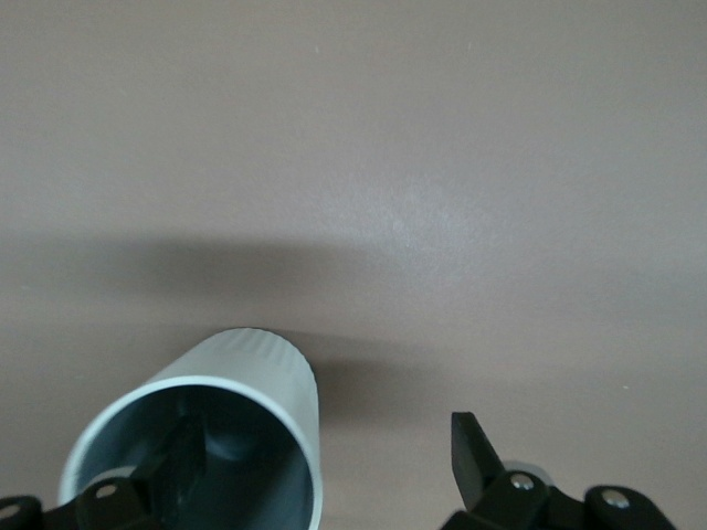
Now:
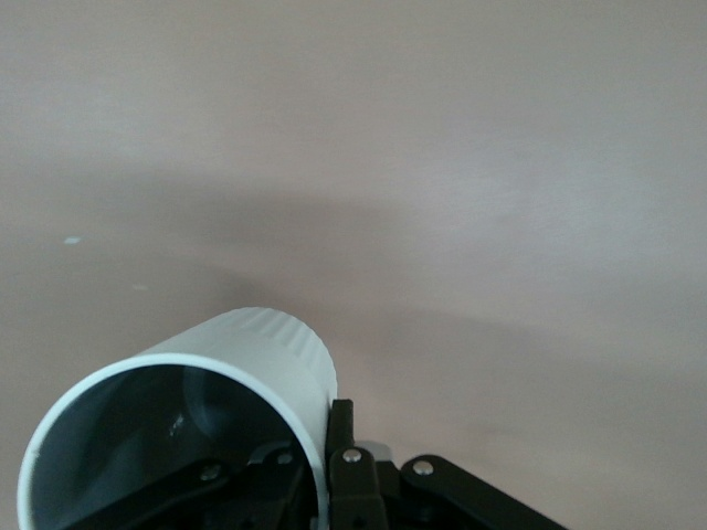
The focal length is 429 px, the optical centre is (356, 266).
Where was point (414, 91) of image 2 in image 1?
out of view
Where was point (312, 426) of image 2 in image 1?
on the gripper
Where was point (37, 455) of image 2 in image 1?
moved
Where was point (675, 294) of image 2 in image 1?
[213, 327]
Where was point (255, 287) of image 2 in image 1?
out of view
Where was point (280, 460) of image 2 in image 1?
on the gripper
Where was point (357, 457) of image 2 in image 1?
on the gripper
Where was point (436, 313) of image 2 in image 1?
out of view
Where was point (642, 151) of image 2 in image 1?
[122, 149]
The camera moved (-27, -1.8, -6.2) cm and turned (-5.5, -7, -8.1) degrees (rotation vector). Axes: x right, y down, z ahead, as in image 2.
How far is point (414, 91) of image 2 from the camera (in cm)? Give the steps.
Same point in image 1: out of view, so can't triangulate
Depth by eye: about 28.6 cm
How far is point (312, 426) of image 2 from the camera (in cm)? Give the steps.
Same point in image 1: it moves with the camera, so can't triangulate
Depth by eye: about 12.6 cm
